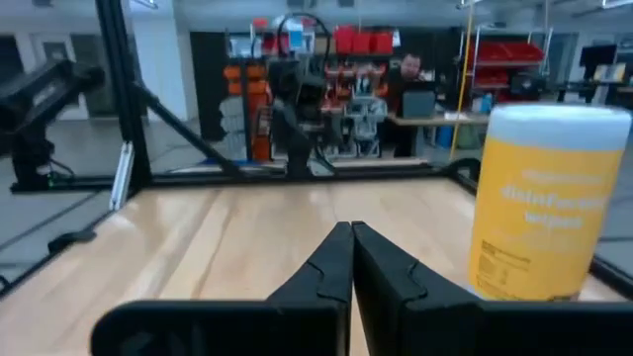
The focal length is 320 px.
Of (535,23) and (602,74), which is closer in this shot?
(602,74)

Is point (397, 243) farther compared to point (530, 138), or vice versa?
point (397, 243)

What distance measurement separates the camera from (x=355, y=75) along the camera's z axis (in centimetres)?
226.8

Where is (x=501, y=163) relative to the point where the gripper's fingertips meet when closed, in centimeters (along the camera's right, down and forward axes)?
(16.0, -3.4, 18.6)

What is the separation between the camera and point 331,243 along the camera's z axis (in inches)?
3.37

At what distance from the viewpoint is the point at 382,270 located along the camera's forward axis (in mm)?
70

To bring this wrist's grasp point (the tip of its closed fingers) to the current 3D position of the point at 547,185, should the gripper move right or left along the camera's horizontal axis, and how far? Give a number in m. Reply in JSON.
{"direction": "right", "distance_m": 0.185}

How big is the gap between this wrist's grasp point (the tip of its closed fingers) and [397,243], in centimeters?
39.8

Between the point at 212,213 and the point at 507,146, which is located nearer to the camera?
the point at 507,146

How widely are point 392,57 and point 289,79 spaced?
1972 mm

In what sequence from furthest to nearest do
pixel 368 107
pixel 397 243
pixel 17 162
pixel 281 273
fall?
1. pixel 368 107
2. pixel 17 162
3. pixel 397 243
4. pixel 281 273

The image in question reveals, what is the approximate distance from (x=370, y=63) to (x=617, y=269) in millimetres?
2148

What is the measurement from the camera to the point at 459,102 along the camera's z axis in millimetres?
2460

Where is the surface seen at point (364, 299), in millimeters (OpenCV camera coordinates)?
(12, 32, 86)

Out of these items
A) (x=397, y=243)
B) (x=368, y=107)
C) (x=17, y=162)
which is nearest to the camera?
(x=397, y=243)

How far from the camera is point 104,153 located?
374.2 centimetres

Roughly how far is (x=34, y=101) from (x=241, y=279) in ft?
2.076

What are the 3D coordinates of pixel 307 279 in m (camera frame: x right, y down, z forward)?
(-0.002, 0.020, 0.066)

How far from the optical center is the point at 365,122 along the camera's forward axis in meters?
2.351

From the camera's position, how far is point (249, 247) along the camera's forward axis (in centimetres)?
47.3

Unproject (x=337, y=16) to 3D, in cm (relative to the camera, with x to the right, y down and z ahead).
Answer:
(24.3, -204.4, 397.5)

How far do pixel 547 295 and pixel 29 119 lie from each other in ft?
3.046

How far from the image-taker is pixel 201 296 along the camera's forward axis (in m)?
0.370

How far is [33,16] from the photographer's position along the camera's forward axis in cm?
386.6

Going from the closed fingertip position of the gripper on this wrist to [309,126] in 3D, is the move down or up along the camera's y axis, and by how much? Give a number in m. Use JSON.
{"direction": "up", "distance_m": 0.114}

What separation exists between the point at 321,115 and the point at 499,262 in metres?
0.373

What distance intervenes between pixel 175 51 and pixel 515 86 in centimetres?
464.2
